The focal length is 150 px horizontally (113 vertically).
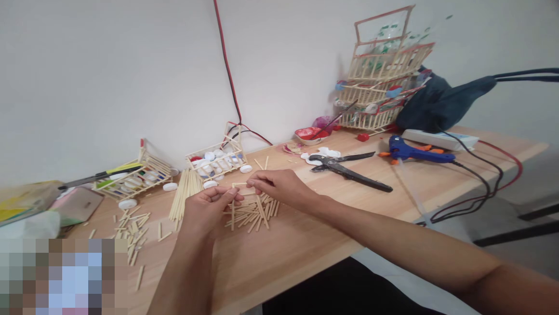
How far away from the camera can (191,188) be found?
360 mm

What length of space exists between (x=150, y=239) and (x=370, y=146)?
2.014 ft

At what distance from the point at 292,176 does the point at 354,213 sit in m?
0.111

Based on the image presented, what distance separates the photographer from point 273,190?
0.827 ft

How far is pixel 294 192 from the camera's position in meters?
0.237

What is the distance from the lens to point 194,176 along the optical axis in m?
0.391

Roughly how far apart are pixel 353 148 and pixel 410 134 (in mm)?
159

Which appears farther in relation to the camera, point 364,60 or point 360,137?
point 360,137

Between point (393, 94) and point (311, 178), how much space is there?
305 millimetres

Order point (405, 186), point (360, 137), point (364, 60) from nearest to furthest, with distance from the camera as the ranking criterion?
point (405, 186)
point (364, 60)
point (360, 137)

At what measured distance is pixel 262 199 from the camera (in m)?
0.321

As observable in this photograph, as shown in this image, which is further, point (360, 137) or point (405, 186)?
point (360, 137)

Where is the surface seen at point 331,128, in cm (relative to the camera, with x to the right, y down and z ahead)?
(17.2, -12.9, 54.8)

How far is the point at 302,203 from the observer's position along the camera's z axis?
0.236m

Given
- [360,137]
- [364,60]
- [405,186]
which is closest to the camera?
[405,186]

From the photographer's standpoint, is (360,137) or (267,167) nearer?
(267,167)

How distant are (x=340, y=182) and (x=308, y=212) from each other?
0.535 ft

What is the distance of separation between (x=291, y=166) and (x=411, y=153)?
10.76 inches

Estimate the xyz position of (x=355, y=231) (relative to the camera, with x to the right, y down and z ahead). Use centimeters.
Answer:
(10.8, 14.2, 23.0)

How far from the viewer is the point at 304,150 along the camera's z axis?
19.08 inches

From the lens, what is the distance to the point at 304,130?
52.6cm

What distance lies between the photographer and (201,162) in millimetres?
361

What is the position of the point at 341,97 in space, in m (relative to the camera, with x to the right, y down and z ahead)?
(0.182, -0.236, 0.488)
